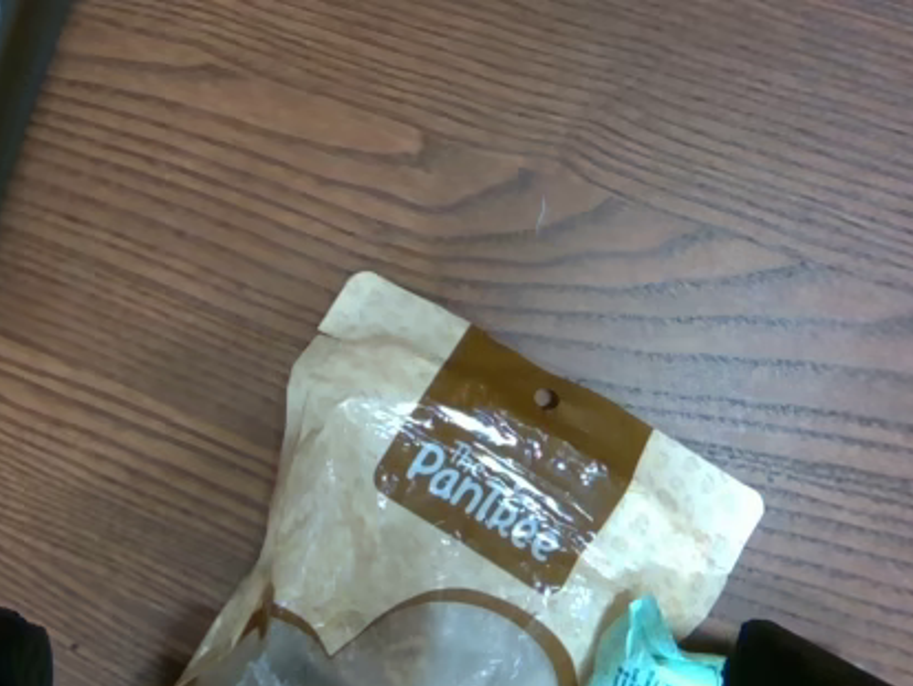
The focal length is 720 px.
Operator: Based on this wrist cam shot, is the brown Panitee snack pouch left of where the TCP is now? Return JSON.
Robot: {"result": false}
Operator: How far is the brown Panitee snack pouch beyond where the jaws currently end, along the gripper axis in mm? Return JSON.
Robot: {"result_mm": 116}
